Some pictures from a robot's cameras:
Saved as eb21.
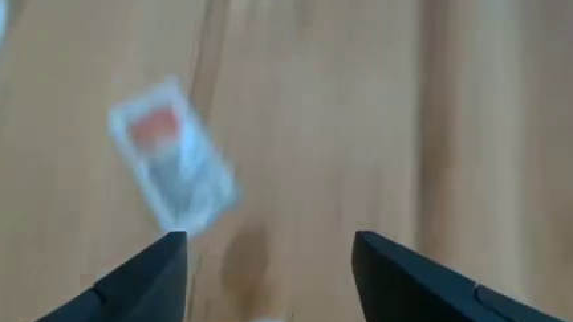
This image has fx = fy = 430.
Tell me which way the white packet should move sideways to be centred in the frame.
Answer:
right
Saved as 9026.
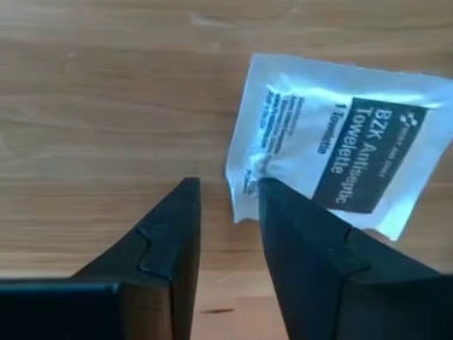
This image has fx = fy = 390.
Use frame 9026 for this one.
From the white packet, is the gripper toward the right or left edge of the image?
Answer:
left
